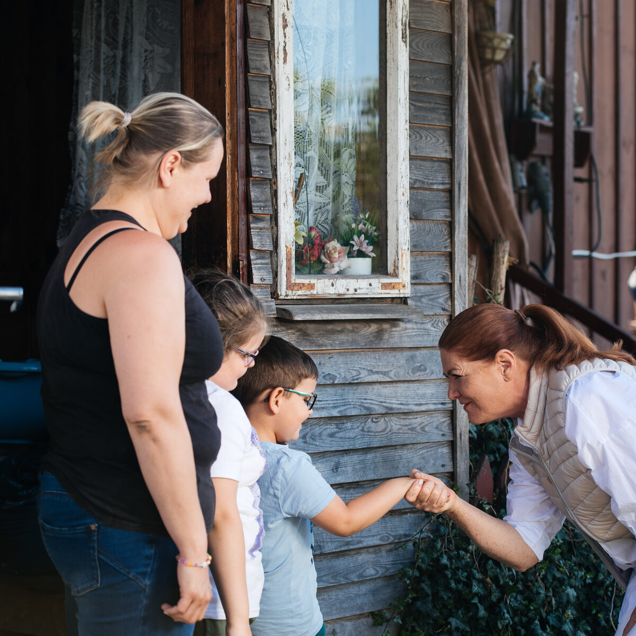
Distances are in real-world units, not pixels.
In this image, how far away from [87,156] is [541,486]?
9.13 ft

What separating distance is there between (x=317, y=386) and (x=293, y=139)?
1135 millimetres

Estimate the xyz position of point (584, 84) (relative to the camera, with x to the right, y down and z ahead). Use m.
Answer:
(2.73, -2.40, 6.63)

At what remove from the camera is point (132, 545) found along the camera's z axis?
128 centimetres

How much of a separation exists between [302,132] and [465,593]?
2.36 m

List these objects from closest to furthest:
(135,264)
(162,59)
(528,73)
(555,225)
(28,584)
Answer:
(135,264), (28,584), (162,59), (555,225), (528,73)

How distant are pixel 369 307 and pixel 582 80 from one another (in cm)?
492

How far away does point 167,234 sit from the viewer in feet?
4.74

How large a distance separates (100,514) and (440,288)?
2442mm

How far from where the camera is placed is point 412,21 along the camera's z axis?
3250 millimetres

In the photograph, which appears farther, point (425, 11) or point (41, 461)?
point (425, 11)

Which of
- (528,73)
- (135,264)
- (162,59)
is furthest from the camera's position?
(528,73)

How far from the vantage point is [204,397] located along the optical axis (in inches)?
55.2

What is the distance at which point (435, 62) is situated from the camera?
3322 mm

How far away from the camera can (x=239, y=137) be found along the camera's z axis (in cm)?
278

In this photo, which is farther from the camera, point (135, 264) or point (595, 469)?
point (595, 469)

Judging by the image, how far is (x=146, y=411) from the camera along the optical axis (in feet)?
3.88

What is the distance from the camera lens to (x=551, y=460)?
2064 mm

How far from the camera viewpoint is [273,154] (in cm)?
286

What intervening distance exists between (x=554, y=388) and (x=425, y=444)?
1416mm

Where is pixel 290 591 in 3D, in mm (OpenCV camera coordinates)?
(-80, 789, 1866)

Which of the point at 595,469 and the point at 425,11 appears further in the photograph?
the point at 425,11

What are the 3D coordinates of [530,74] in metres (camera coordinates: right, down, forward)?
(1.97, -2.26, 6.00)
